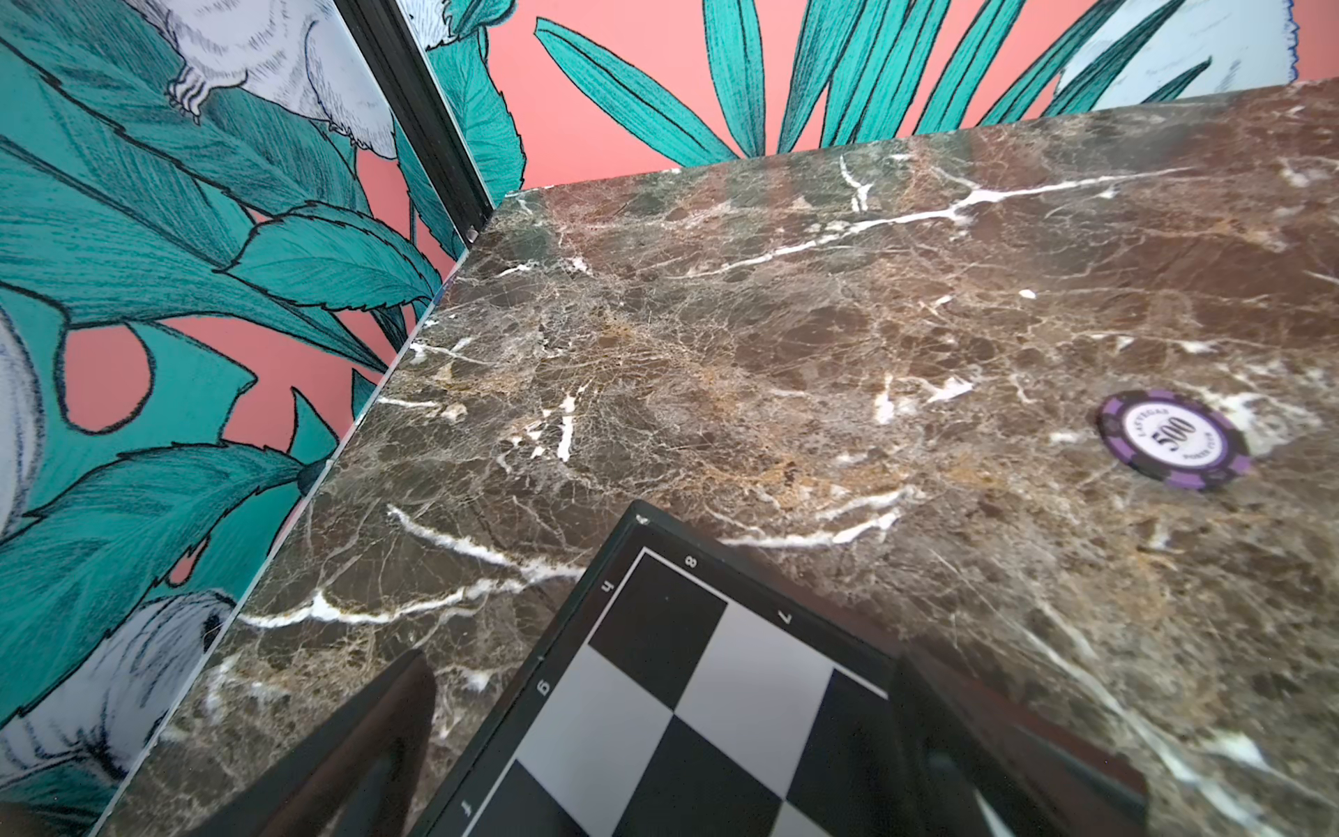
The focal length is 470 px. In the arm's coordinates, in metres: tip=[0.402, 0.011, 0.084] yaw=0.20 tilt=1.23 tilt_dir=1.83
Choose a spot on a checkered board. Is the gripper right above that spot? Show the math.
Checkered board: pixel (674, 697)
Going straight down, the gripper lands at: (688, 721)
Gap right in the image ≈ -0.004 m
Gap up in the image ≈ 0.006 m
Image right, in the arm's axes = (cos(yaw), sin(yaw)) = (cos(0.20), sin(0.20)) = (0.980, 0.199)
Image up, in the arm's axes = (-sin(yaw), cos(yaw)) = (-0.199, 0.980)
Move = gap right × image right + gap up × image up = -0.004 × (0.980, 0.199) + 0.006 × (-0.199, 0.980) = (-0.005, 0.005) m
New position = tip + move = (0.402, 0.011) + (-0.005, 0.005) = (0.397, 0.016) m
Distance to move = √((-0.005)² + 0.005²) = 0.007 m
Lined up (within 0.02 m)? 0.007 < 0.02, so yes
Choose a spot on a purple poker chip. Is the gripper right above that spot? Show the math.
Purple poker chip: pixel (1173, 440)
Going straight down, the gripper lands at: (688, 721)
Gap right in the image ≈ 0.177 m
Gap up in the image ≈ 0.077 m
Image right, in the arm's axes = (cos(yaw), sin(yaw)) = (cos(0.20), sin(0.20)) = (0.980, 0.199)
Image up, in the arm's axes = (-sin(yaw), cos(yaw)) = (-0.199, 0.980)
Move = gap right × image right + gap up × image up = 0.177 × (0.980, 0.199) + 0.077 × (-0.199, 0.980) = (0.158, 0.111) m
New position = tip + move = (0.402, 0.011) + (0.158, 0.111) = (0.560, 0.122) m
Distance to move = √(0.158² + 0.111²) = 0.193 m
Lined up (within 0.02 m)? 0.193 ≥ 0.02, so no
